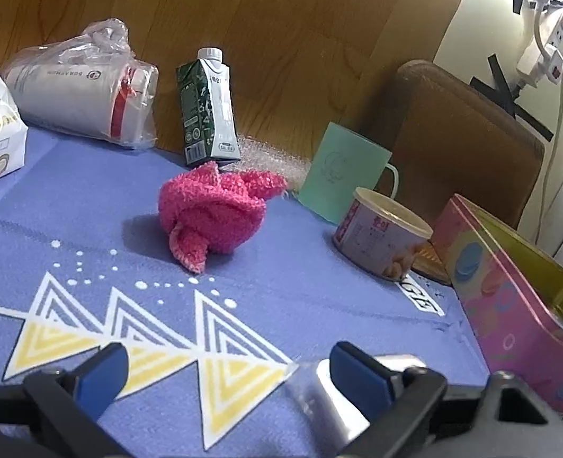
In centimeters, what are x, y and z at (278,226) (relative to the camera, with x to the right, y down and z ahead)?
(-0.3, -0.3, 34.3)

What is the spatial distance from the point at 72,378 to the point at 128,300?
0.312 feet

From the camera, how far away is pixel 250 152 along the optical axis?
473mm

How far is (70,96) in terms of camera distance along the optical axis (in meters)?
0.315

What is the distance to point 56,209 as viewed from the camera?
0.218m

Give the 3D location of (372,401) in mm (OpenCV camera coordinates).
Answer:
(28, 50, 107)

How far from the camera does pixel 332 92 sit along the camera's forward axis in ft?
1.576

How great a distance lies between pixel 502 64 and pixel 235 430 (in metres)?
0.603

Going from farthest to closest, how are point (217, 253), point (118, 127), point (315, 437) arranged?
point (118, 127) > point (217, 253) > point (315, 437)

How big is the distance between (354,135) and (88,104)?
0.885 feet

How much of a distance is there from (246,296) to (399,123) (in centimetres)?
35.9

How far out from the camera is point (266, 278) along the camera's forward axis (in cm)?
25.6

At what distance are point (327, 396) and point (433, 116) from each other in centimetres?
42.8

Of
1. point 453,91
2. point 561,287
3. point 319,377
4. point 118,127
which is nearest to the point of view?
point 319,377

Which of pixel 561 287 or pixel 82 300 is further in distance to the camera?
pixel 561 287

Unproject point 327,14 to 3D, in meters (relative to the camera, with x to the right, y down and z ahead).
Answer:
(0.062, -0.261, 0.428)

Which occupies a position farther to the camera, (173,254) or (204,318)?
(173,254)

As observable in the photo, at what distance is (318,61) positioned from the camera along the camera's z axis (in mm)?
458

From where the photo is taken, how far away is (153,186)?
309mm

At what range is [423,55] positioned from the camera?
47.4cm

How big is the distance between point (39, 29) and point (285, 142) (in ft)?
1.123

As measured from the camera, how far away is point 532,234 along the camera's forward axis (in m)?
0.685

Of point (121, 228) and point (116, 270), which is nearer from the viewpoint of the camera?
point (116, 270)
